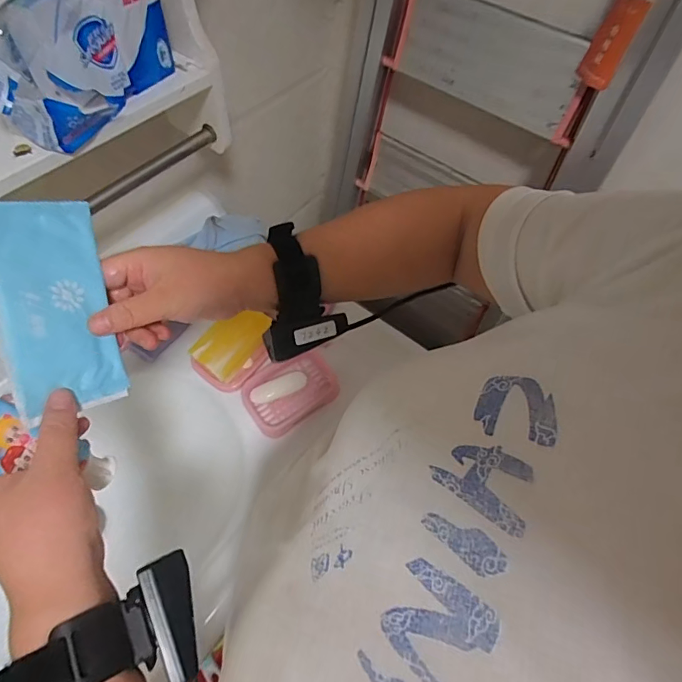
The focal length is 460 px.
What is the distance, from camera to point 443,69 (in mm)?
628

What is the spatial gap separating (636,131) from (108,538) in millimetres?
866

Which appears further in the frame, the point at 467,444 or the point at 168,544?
the point at 168,544

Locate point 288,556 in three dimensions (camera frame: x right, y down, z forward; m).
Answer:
(-0.027, 0.110, 0.240)

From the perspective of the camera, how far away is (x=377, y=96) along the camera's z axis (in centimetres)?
73.6

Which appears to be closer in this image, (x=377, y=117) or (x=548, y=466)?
(x=548, y=466)

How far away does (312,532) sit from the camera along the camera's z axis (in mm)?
240

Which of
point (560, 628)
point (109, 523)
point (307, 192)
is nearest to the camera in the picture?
point (560, 628)

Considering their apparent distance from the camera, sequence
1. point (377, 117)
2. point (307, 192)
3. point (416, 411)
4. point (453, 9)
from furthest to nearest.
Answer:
1. point (307, 192)
2. point (377, 117)
3. point (453, 9)
4. point (416, 411)

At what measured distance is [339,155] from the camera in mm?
1010

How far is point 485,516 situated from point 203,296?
0.799ft

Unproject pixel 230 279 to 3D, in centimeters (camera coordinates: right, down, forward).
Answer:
(-8.4, -4.7, 34.2)

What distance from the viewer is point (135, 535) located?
25.52 inches

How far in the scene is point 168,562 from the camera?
293 mm

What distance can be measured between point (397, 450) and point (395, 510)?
31mm

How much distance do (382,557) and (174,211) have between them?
66.8 cm

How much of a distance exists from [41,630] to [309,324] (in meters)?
0.250

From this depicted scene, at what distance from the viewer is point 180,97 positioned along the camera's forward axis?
477mm

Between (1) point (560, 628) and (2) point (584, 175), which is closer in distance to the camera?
(1) point (560, 628)

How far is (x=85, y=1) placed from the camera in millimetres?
373

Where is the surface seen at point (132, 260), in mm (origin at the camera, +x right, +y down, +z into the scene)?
(-154, -60, 330)

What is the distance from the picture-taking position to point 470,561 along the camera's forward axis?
0.180m

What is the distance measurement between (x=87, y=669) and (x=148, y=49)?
0.508m
